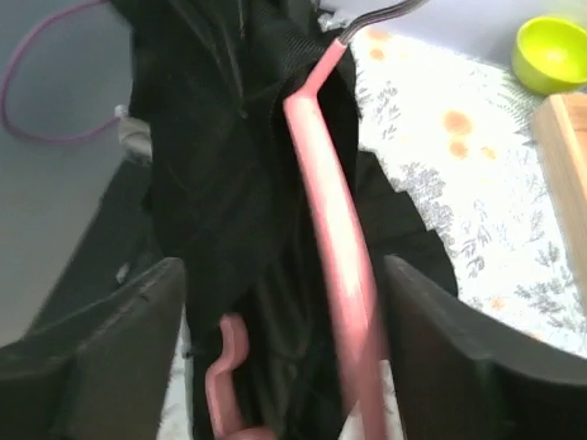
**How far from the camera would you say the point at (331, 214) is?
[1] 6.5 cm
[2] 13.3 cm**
2

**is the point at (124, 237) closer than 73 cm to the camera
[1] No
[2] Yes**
2

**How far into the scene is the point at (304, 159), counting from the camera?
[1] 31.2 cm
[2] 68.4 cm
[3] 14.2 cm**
3

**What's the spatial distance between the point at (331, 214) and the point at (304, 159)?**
2.0 cm.

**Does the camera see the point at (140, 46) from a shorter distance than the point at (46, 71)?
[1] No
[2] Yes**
2

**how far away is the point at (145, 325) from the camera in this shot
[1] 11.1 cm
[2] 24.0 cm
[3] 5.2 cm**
1

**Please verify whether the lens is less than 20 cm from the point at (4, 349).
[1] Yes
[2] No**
1

